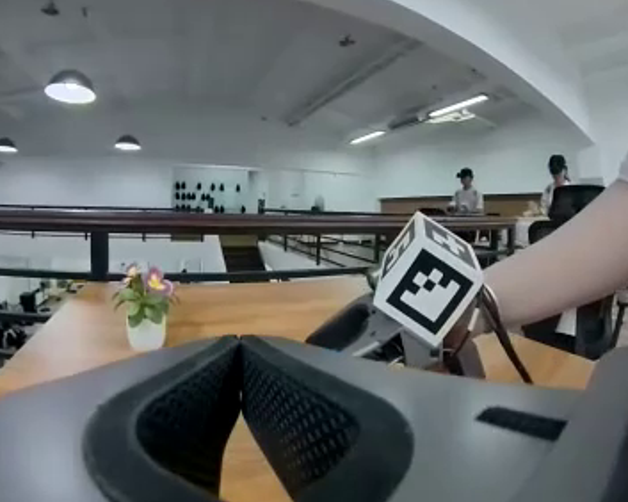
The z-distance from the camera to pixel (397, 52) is 2.82 meters.
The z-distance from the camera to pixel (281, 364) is 0.09 meters.
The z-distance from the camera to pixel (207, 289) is 0.76 meters.
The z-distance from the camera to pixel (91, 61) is 2.09 meters.
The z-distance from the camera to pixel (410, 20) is 1.10 meters.
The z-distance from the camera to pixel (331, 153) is 4.84 meters.
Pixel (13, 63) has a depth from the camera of 1.48 meters.
